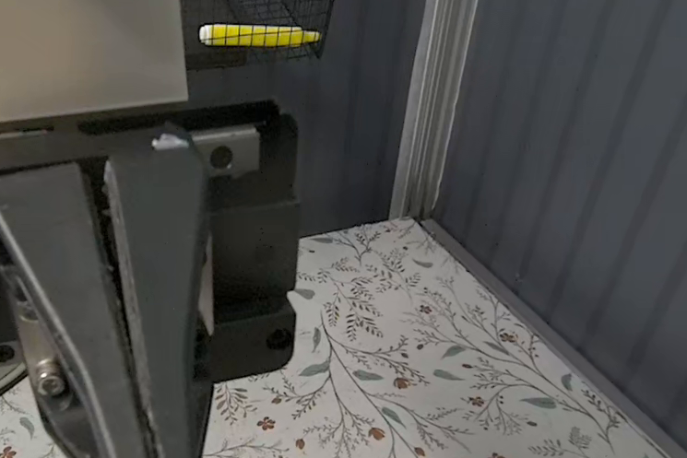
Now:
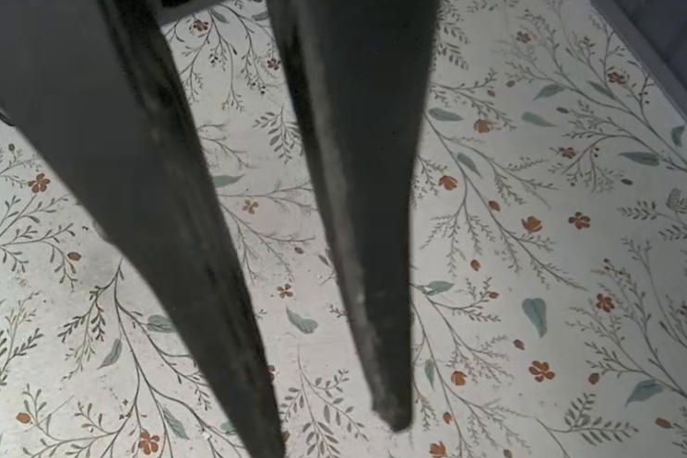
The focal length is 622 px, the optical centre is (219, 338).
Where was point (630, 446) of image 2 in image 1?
out of view
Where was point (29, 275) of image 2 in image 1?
out of view
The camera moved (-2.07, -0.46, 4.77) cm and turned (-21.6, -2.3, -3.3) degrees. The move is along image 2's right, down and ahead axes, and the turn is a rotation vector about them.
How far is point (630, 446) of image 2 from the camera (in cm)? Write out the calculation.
Same point in image 1: out of view, so can't triangulate
Depth by eye ~ 42.3 cm
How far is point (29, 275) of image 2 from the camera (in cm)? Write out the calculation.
Same point in image 1: out of view, so can't triangulate
Depth by eye ~ 49.7 cm
